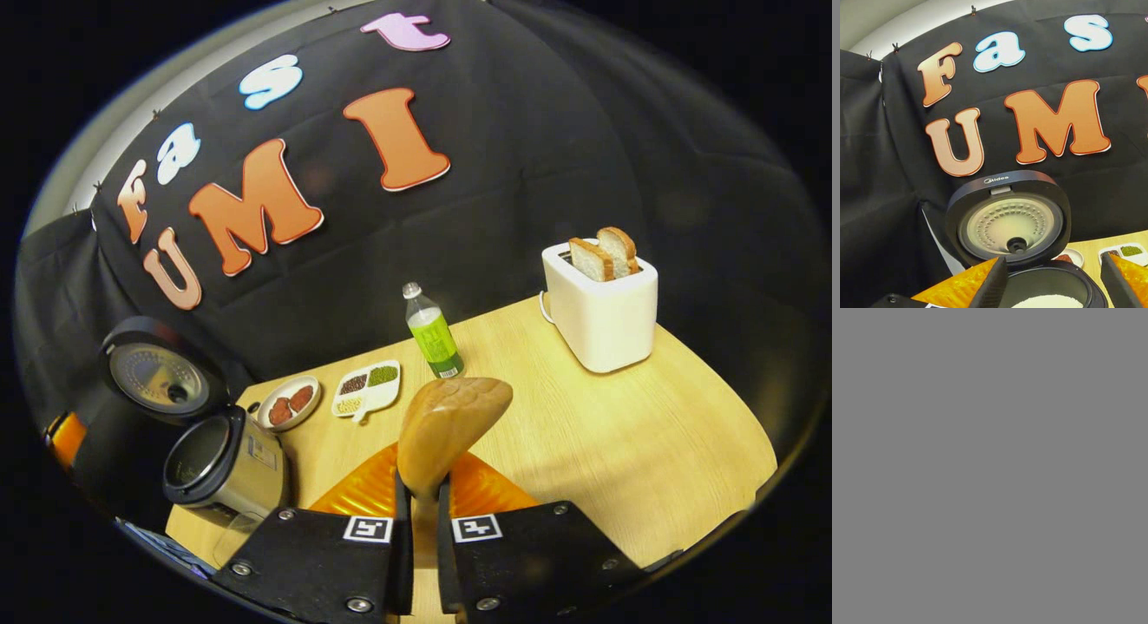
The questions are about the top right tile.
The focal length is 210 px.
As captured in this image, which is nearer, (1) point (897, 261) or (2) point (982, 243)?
(2) point (982, 243)

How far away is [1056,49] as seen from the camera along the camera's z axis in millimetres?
699

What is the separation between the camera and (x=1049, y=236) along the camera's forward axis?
37.7cm

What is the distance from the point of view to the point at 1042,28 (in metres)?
0.716

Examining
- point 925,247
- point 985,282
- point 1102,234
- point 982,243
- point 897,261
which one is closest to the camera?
point 985,282

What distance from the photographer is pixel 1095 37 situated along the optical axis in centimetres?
62.9

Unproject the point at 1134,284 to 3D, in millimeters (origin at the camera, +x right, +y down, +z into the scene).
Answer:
(72, 82, 68)

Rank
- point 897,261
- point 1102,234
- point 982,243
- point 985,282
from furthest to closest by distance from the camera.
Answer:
point 897,261
point 1102,234
point 982,243
point 985,282

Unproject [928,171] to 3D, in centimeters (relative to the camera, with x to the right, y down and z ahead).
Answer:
(-35.5, 10.1, 105.4)

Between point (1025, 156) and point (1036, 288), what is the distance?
21.16 inches

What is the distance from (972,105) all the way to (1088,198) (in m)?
0.653

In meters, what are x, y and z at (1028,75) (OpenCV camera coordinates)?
(0.121, -0.359, 0.753)

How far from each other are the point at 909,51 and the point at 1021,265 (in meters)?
1.317

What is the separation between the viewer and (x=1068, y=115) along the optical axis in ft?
2.281

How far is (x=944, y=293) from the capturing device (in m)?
0.086

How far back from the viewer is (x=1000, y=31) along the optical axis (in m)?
0.795

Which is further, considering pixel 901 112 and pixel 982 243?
pixel 901 112

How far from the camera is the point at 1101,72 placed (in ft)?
2.084

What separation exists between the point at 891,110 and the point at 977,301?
121.9 centimetres

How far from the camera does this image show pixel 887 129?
1.053 meters

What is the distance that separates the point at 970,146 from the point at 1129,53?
0.796 m

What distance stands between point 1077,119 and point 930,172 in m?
0.778

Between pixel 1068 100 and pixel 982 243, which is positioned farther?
pixel 1068 100
